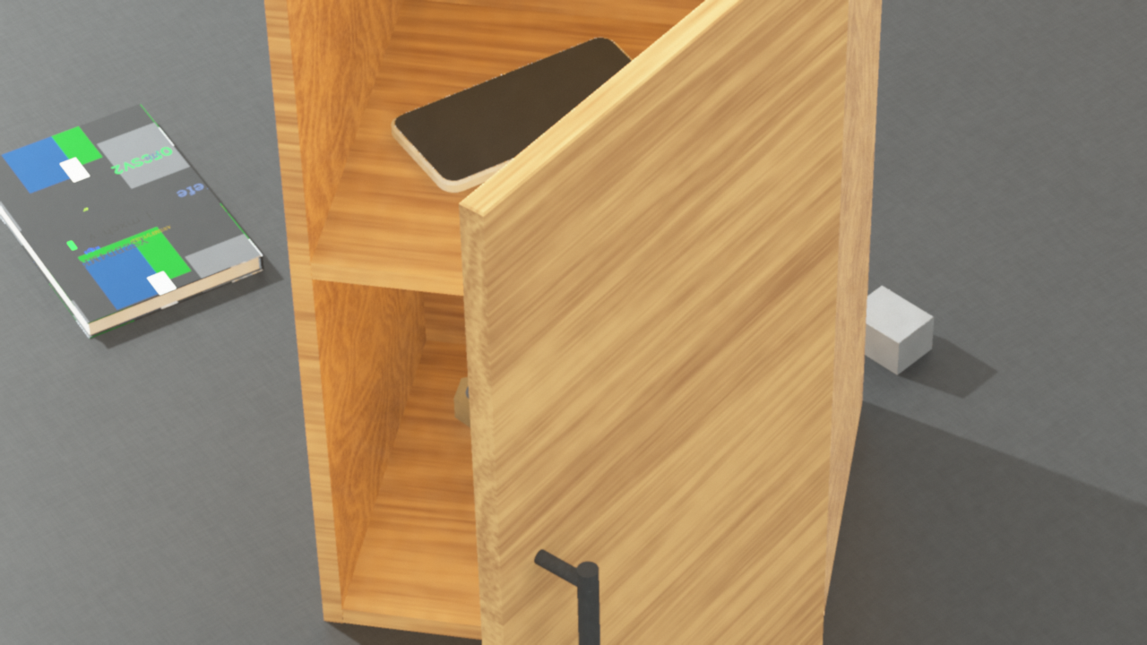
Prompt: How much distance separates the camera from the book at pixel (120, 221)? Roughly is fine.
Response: In camera coordinates, the book at pixel (120, 221) has a depth of 8 feet.

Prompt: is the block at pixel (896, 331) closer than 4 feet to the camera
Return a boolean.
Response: false

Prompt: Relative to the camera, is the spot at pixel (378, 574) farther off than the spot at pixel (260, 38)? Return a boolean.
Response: false

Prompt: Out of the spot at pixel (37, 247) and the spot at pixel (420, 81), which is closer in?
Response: From the camera's viewpoint, the closer of the spot at pixel (37, 247) and the spot at pixel (420, 81) is the spot at pixel (420, 81).

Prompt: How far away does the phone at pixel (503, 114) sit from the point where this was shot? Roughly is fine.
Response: The camera is separated from the phone at pixel (503, 114) by 7 feet.

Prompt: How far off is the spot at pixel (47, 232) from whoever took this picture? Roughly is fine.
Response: The distance between the camera and the spot at pixel (47, 232) comes out to 8 feet.

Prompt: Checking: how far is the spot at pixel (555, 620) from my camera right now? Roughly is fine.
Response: The z-distance from the camera to the spot at pixel (555, 620) is 6 feet.

